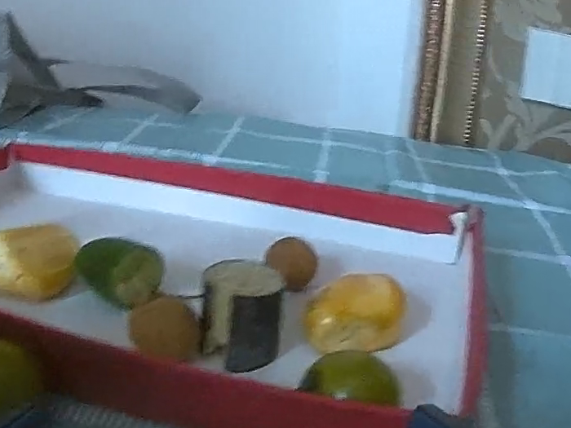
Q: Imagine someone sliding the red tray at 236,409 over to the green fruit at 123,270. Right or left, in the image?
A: left
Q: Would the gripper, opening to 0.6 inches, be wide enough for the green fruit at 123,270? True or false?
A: false
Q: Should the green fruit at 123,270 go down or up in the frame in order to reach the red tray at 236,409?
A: down
